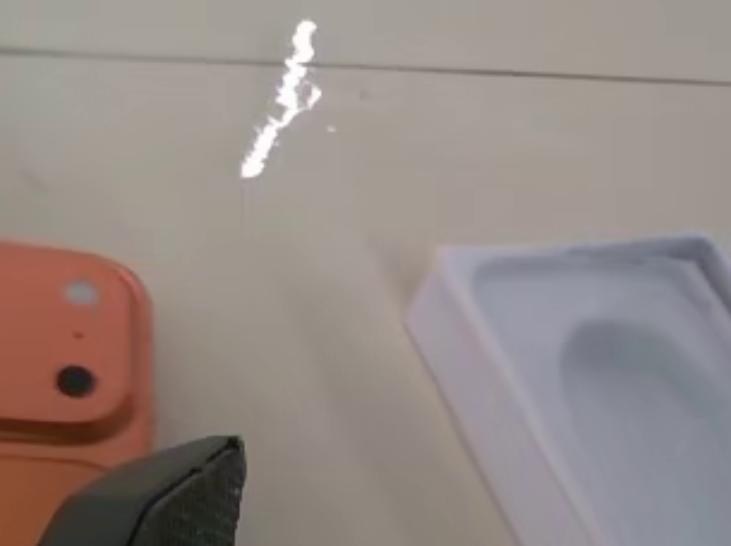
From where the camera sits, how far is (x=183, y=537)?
8.3cm

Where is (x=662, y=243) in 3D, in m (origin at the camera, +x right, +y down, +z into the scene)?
(0.083, -0.008, 0.259)

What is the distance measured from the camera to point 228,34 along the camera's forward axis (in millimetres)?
271

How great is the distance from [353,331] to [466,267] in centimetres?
3.2

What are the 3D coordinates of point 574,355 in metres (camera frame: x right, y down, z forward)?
(0.052, 0.021, 0.231)

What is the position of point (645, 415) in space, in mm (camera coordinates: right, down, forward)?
(69, 35, 225)

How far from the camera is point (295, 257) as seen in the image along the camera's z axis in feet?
0.73

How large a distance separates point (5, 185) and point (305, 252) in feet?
0.21

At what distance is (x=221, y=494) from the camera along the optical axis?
0.315 ft

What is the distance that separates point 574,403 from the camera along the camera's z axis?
220mm

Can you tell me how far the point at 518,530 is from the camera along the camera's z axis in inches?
7.52

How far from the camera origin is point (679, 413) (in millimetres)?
230

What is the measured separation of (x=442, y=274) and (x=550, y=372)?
36 millimetres

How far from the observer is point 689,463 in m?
0.22

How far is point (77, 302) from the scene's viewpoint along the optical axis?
0.18 meters

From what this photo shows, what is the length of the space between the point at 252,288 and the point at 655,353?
106mm
